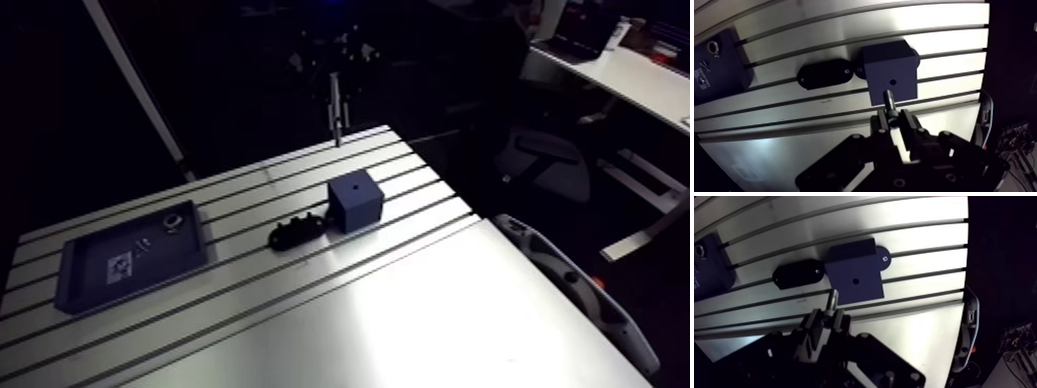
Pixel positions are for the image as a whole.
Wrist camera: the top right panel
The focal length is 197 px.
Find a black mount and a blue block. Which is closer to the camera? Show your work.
Black mount: pixel (825, 74), depth ≈ 33.5 cm
Blue block: pixel (890, 66), depth ≈ 26.9 cm
Compare the depths: 26.9 < 33.5
Closer: blue block
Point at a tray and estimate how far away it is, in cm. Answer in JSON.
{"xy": [720, 61], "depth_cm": 32.0}
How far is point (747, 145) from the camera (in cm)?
45.0
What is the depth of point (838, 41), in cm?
32.6
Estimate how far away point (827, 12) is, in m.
0.287
